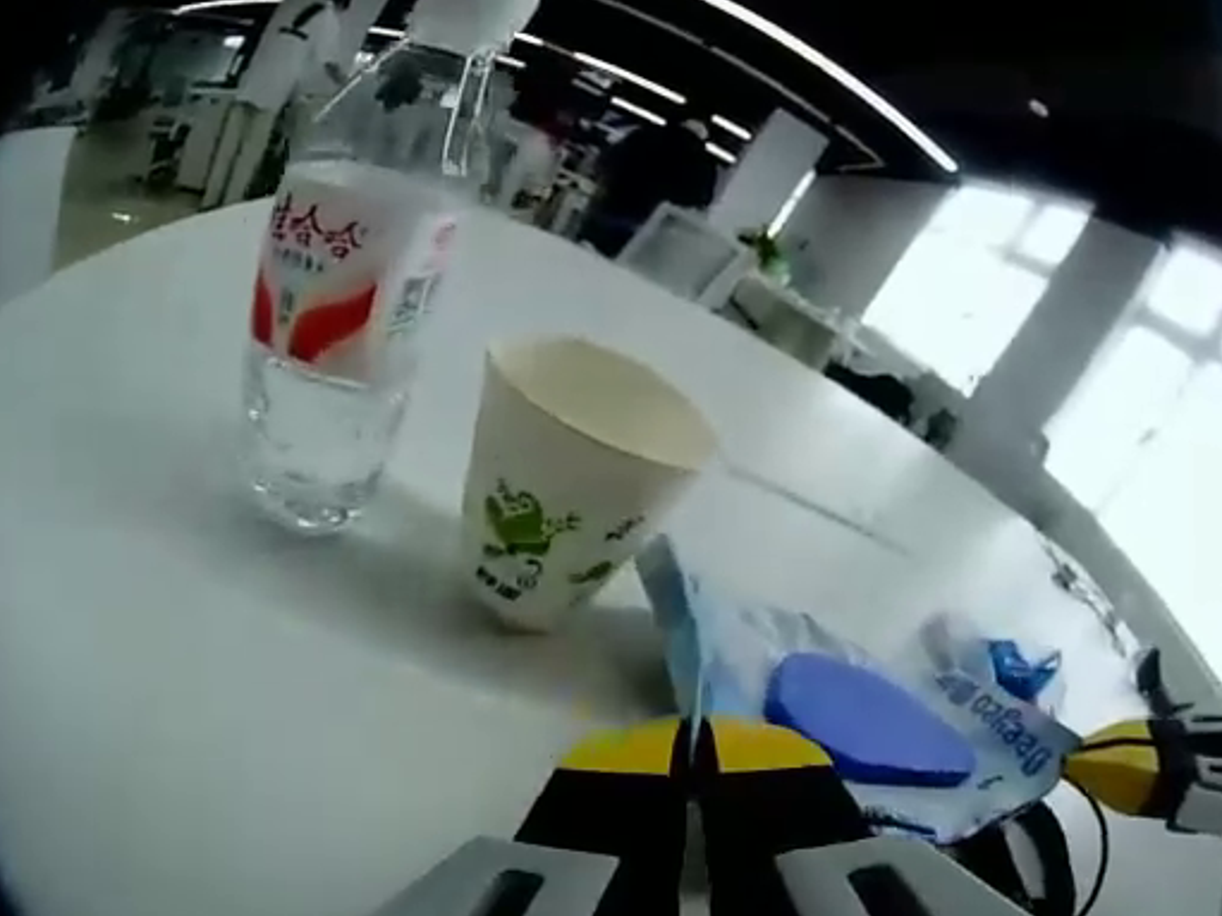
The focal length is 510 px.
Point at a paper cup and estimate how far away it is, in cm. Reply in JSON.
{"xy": [558, 479], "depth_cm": 12.4}
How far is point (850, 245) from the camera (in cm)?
447.7
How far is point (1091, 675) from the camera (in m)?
0.498
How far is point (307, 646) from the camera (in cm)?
11.2
